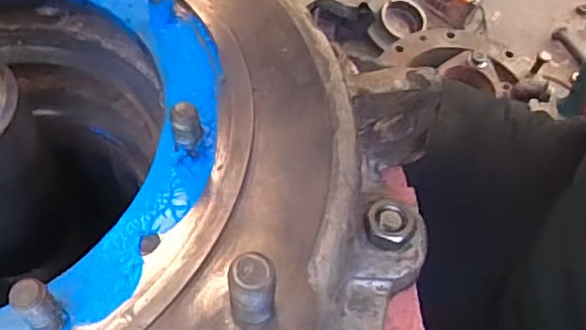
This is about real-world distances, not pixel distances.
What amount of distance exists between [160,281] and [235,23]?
144 millimetres

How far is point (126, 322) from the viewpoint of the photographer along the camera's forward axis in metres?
0.210

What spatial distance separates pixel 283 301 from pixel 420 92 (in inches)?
5.72

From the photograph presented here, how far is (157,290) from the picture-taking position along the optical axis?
0.714 feet

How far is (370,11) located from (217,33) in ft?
3.110

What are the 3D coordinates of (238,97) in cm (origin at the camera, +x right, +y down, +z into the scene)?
(-2.5, -3.1, 27.7)

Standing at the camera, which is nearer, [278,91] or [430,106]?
[278,91]

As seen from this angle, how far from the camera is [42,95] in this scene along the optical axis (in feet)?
1.259

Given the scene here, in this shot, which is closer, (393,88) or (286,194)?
(286,194)

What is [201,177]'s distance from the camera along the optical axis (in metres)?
0.252

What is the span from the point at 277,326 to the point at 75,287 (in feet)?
0.251

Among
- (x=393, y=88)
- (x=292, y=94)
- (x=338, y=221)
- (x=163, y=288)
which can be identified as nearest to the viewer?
(x=163, y=288)

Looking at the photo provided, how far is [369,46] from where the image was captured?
121.4cm

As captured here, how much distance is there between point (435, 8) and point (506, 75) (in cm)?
45.5

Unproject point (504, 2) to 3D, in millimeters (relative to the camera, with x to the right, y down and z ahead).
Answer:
(448, -347, 1333)

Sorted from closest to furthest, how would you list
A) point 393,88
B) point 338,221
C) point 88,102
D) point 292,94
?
point 338,221 < point 292,94 < point 393,88 < point 88,102

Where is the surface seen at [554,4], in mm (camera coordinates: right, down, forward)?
(560, -344, 1355)

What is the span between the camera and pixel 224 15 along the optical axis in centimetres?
30.7

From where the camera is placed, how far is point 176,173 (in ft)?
0.818

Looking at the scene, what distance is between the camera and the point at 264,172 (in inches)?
10.05

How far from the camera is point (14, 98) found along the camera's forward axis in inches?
10.10

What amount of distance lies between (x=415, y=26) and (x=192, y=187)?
106.2 cm

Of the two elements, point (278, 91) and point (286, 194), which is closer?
point (286, 194)
